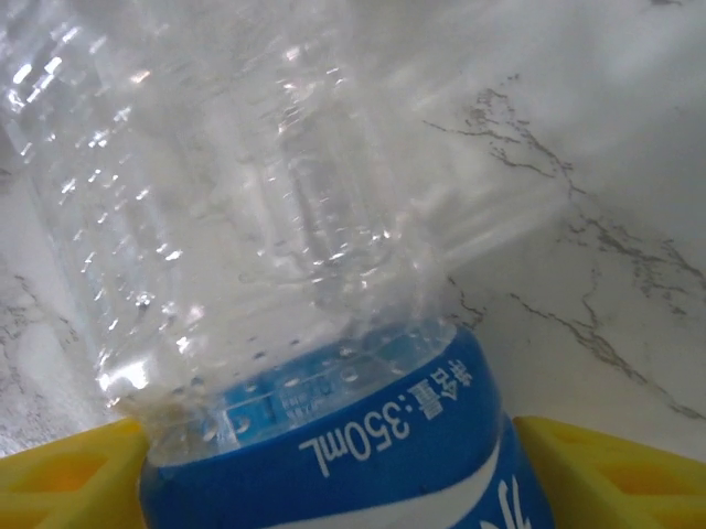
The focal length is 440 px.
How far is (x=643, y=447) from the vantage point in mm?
73

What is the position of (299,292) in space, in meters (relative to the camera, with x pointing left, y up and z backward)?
(0.014, -0.006, -0.114)

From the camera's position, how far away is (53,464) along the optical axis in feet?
0.229

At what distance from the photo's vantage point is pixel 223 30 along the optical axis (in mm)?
117

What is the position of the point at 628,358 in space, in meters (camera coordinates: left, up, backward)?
(-0.061, -0.020, -0.095)

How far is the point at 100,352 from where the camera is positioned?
13.2cm

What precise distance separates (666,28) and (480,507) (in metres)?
0.101

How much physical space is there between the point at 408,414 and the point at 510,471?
2.0 cm

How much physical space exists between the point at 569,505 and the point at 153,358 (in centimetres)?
11.0

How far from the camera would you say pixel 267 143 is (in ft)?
0.378

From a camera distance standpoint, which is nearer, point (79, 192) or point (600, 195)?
point (600, 195)

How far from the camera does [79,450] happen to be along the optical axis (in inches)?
2.84

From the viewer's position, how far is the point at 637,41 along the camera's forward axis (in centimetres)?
9.2

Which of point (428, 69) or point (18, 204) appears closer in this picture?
point (428, 69)

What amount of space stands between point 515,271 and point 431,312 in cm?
2.2

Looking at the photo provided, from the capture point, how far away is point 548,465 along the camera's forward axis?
2.99 inches

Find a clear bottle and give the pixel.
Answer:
(277,220)

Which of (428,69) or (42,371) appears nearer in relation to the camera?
(428,69)
